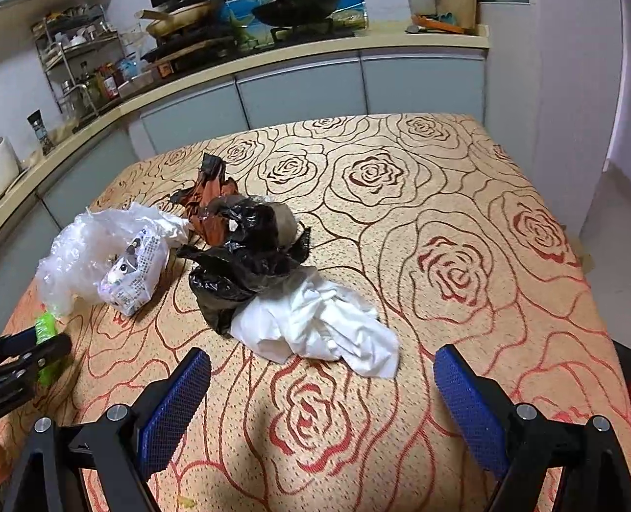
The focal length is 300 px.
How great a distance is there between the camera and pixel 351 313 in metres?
0.147

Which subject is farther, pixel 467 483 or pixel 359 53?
pixel 359 53

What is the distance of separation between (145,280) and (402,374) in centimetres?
19.0

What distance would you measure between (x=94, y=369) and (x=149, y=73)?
4.381 ft

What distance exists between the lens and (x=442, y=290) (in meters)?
0.177

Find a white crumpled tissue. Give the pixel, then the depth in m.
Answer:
(319, 325), 0.145 m

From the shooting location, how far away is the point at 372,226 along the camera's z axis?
23.3 centimetres

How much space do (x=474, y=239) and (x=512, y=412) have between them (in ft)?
0.537

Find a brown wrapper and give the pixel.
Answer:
(209, 203)

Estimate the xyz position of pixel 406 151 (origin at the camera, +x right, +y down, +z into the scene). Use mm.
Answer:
(103, -120, 318)

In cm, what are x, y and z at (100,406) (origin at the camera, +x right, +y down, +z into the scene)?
(-15.5, 10.5, 15.4)

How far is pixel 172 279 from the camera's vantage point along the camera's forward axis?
23.3 cm

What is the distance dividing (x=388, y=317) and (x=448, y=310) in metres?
0.037

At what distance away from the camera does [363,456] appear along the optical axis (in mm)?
118

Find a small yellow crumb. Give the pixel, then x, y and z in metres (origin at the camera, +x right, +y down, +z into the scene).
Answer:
[188,501], at (-0.068, 0.127, 0.107)

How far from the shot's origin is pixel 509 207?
0.220m

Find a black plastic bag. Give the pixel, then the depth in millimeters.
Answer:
(246, 262), 138 millimeters

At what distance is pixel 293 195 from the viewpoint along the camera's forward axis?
0.286 meters

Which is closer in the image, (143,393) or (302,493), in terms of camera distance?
(143,393)

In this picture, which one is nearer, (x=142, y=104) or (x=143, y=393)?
(x=143, y=393)

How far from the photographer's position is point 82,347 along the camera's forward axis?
7.76 inches
